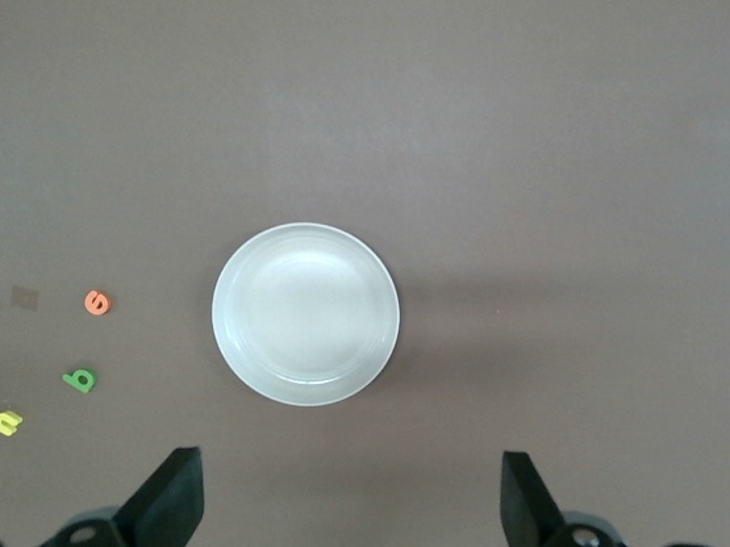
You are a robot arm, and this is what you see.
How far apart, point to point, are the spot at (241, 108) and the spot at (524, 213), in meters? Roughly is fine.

about 0.32 m

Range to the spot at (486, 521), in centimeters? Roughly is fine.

about 58 cm

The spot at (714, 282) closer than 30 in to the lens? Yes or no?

yes

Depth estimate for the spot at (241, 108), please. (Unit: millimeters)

about 541 mm

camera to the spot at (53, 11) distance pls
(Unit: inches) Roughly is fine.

about 21 in

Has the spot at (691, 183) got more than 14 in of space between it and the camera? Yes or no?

yes

